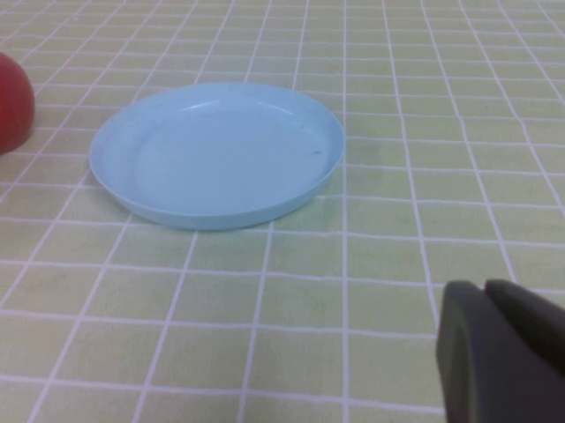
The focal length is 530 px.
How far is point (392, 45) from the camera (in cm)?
60.7
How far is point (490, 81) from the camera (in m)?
0.533
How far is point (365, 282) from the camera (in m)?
0.323
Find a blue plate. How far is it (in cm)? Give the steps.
Location: (217, 153)
Edges: (89, 162), (342, 151)
Size in pixels = √((342 - 89)² + (162 - 151)²) = 253 px
True size ≈ 18.9 cm
Distance from the camera = focal length × true size / size in pixels = 530 × 18.9 / 253 = 39.6 cm
